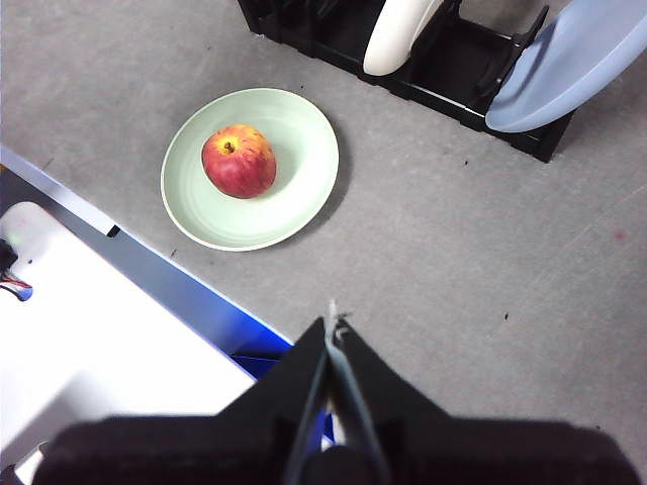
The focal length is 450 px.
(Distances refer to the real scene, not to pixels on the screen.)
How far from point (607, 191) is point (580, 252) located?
0.230ft

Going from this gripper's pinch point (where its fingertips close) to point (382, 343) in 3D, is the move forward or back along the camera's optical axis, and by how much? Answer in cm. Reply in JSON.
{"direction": "forward", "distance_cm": 29.7}

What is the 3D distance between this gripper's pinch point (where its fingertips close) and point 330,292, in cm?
32.4

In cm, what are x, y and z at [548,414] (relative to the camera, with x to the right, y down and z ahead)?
(18.4, 14.8, 38.9)

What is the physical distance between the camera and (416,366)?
419 mm

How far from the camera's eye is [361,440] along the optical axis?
8.3cm

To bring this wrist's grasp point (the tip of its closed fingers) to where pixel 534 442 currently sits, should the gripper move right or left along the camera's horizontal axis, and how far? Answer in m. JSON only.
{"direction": "right", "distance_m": 0.025}

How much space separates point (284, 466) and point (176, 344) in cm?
42.7

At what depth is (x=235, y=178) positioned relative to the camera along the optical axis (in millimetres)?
451

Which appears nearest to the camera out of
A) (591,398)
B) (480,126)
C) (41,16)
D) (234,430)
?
(234,430)

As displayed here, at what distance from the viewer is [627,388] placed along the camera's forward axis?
0.386 metres

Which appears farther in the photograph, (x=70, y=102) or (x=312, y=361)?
(x=70, y=102)

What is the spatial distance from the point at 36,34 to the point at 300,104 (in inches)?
17.12

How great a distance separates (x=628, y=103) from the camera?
1.563 feet

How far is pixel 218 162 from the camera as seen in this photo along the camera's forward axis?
451 mm

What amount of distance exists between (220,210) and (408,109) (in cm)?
24.0

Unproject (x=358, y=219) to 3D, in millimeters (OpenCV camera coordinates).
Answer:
(28, -23, 480)

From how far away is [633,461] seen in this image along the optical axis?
36.8 centimetres

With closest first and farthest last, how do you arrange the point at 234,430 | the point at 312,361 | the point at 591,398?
the point at 234,430 → the point at 312,361 → the point at 591,398

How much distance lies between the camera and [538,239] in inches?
17.38

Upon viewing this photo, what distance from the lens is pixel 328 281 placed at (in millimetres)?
461

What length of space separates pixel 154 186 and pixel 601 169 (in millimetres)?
480

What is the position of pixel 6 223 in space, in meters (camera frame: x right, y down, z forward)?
(-0.384, -0.020, 0.540)

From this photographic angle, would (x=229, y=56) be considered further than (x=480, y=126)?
Yes

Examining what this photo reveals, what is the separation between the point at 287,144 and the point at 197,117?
0.355 ft

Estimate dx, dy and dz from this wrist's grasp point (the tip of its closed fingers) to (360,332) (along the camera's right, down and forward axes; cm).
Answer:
(2.8, 6.3, 30.4)
